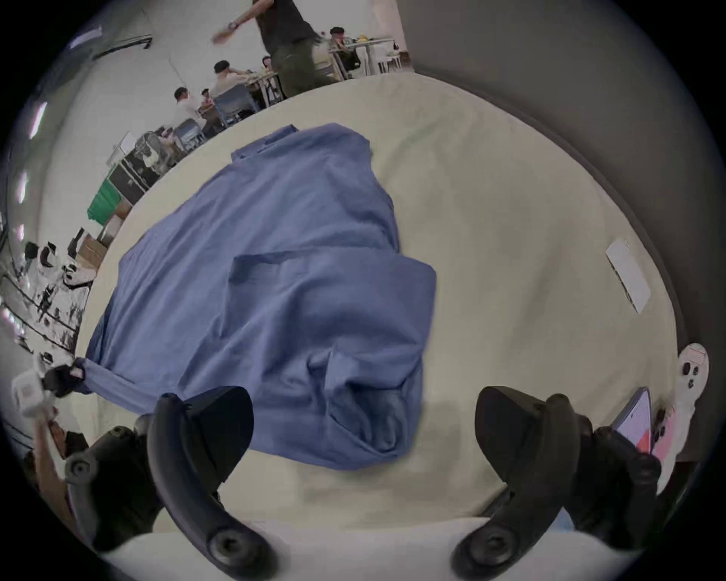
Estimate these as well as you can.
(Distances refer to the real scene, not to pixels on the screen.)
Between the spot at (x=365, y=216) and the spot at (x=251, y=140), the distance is 0.506 metres.
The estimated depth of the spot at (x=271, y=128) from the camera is 0.465 metres.
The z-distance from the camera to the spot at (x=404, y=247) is 0.198 metres.
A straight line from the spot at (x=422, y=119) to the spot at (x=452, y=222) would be 0.269 metres long.
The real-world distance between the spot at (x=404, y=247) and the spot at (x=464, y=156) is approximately 0.164 metres.
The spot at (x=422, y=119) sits 0.297 metres from the camera.
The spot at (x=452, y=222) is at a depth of 0.187 metres.
